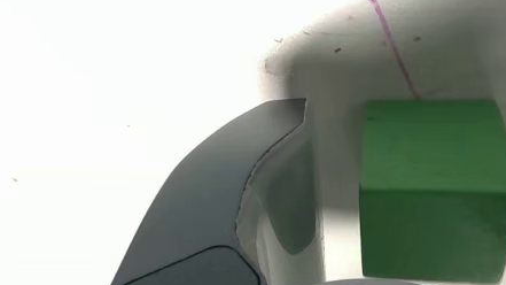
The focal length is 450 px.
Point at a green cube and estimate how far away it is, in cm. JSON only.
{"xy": [441, 178], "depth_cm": 11.2}
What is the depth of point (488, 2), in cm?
11.8
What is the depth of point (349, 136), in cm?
15.2
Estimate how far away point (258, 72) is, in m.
0.142
